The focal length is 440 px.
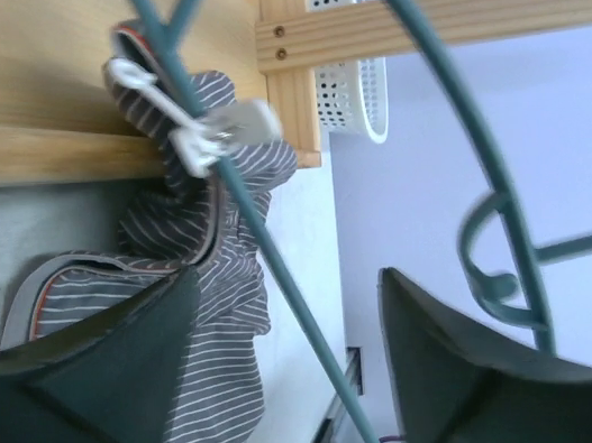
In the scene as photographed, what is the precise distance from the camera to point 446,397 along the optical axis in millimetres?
69

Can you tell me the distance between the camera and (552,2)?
34.0 centimetres

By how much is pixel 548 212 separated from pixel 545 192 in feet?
0.106

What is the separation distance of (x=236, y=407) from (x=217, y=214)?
0.586 feet

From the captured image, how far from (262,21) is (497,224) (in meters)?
0.497

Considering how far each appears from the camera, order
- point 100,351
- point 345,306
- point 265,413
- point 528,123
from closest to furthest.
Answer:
point 100,351 < point 265,413 < point 528,123 < point 345,306

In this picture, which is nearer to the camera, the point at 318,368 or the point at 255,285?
the point at 255,285

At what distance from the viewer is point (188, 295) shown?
0.130m

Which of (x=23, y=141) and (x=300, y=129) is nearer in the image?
(x=23, y=141)

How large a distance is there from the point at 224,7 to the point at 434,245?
0.524 m

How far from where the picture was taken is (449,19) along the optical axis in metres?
0.364

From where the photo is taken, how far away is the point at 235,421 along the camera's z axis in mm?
313

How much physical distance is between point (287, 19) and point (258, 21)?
2.8cm

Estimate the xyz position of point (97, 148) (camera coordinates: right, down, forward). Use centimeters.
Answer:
(-7.3, -2.7, 16.4)

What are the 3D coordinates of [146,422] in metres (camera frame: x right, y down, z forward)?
(-0.033, 0.044, 0.096)

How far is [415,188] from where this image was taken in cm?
73.9

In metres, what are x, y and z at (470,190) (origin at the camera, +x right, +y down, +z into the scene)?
(0.283, -0.051, 0.711)

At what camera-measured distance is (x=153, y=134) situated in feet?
0.600

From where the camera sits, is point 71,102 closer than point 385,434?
Yes

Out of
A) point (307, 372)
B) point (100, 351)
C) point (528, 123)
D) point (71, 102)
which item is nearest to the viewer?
point (100, 351)

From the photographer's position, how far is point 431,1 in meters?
0.367

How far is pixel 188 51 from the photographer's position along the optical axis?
12.20 inches

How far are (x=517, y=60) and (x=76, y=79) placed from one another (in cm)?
65.8
